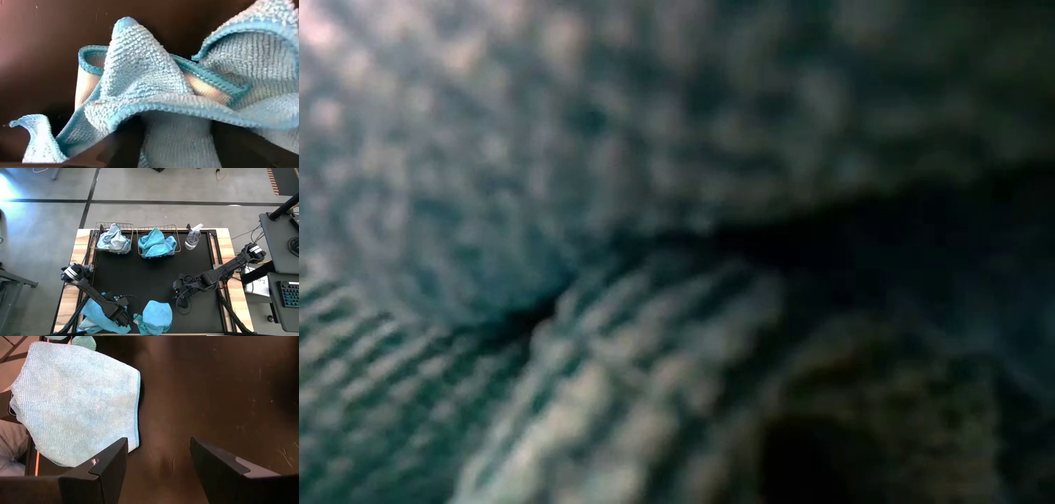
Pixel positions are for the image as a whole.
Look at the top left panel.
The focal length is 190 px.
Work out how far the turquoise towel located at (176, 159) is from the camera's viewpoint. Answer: 9.9 cm
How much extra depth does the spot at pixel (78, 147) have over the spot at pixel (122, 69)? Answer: 3.1 cm
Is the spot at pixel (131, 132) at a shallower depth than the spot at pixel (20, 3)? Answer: yes
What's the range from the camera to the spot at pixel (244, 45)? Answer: 7.6 cm
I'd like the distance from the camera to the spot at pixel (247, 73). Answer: 8.2 cm
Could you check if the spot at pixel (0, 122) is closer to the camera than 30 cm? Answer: yes
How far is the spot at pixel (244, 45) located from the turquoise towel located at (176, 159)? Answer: 6.7 cm
